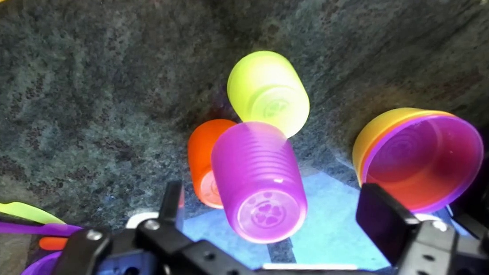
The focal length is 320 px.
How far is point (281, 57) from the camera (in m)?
0.333
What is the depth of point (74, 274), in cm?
9.0
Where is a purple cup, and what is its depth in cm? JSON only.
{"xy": [257, 164], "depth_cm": 23.1}
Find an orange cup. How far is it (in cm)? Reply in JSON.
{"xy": [204, 150], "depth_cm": 32.8}
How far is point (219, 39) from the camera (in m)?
0.330
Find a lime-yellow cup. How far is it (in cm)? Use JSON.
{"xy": [265, 84], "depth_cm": 27.7}
